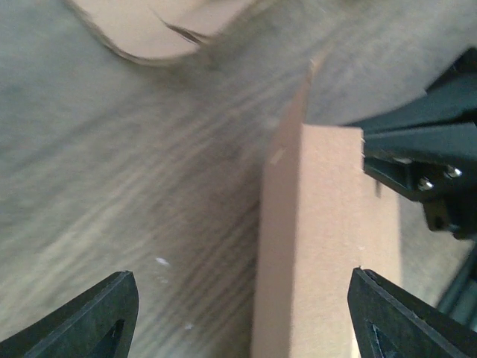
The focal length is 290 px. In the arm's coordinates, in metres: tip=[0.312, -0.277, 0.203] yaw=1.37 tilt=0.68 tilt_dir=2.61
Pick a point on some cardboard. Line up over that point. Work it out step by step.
Cardboard: at (330, 223)
Spot straight below the gripper: (191, 258)
Offset right in the picture: about 0.052 m
Offset up in the picture: about 0.023 m
Picture right, in the arm's axes = (cos(yaw), sin(yaw)) = (cos(1.37), sin(1.37)) = (0.199, 0.980)
Picture up, in the arm's axes = (-sin(yaw), cos(yaw)) = (-0.980, 0.199)
Move = offset right * picture right + offset up * picture up = 0.052 * (0.199, 0.980) + 0.023 * (-0.980, 0.199) = (-0.012, 0.056) m
New position = tip + move = (0.312, -0.277) + (-0.012, 0.056) = (0.300, -0.221) m
Length of the move = sqrt((-0.012)^2 + 0.056^2) = 0.057 m
Lined up before the move (within 0.02 m)? 0.057 >= 0.02, so no
